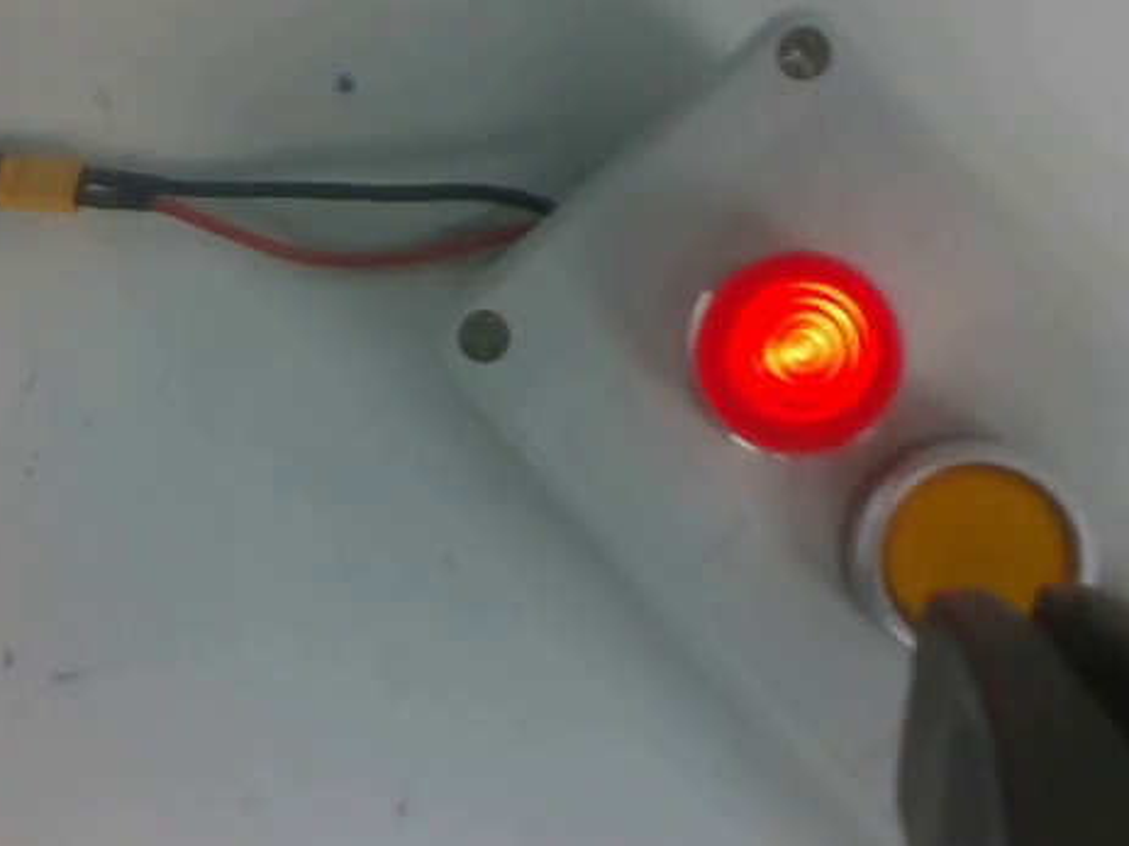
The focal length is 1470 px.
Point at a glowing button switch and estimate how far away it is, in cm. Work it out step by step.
Pixel: (803, 349)
Opposite edges: (693, 353), (901, 353)
Apparent span = 901 − 693 = 208 px
Physical span ≈ 2.7 cm
Depth = focal length × physical span ÷ apparent span = 1470 × 2.7 ÷ 208 = 19.1 cm
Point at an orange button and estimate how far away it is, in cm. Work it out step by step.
Pixel: (969, 530)
Opposite edges: (850, 564), (1066, 502)
Apparent span = √((1066 − 850)² + (564 − 502)²) = 225 px
Physical span ≈ 2.9 cm
Depth = focal length × physical span ÷ apparent span = 1470 × 2.9 ÷ 225 = 18.9 cm
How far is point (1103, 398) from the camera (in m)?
0.207
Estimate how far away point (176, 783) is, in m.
0.288
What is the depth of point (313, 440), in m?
0.285
